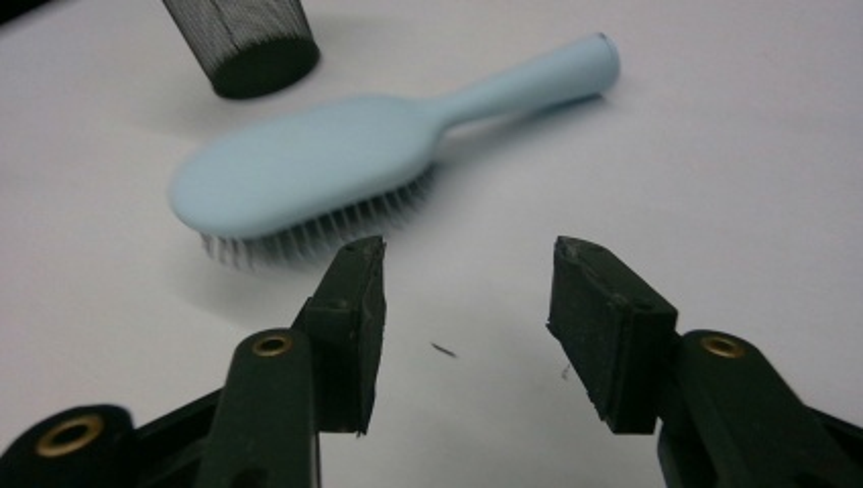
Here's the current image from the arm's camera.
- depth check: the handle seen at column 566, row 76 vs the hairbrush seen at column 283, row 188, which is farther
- the handle
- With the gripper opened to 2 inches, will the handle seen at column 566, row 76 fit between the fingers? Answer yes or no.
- yes
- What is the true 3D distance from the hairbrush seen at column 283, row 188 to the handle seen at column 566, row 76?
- 14.9 centimetres
